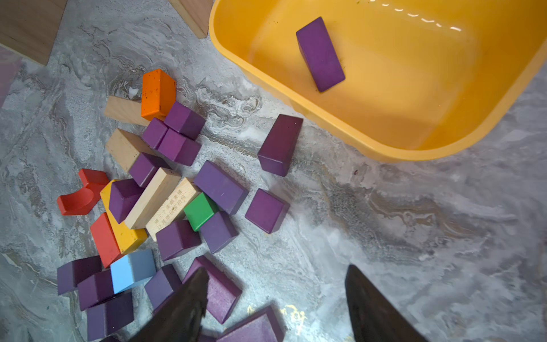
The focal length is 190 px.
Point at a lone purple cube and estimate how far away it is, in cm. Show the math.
Position in the image: (266, 210)
Edges: (259, 227), (275, 195)
Size in the image = sqrt((275 - 259)^2 + (227 - 195)^2) = 36 px
True size: about 3.1 cm
Depth = focal length * true size / size in the image = 190 * 3.1 / 36 = 16.4 cm
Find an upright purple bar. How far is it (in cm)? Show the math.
Position in the image: (279, 145)
Edges: (269, 172), (287, 115)
Size in the image = sqrt((287 - 269)^2 + (172 - 115)^2) = 60 px
True size: about 6.4 cm
Depth = focal length * true size / size in the image = 190 * 6.4 / 60 = 20.3 cm
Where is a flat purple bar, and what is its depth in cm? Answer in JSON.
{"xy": [220, 291], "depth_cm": 19.3}
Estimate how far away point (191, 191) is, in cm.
22.3
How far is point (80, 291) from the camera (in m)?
0.22
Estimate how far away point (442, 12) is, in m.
0.18
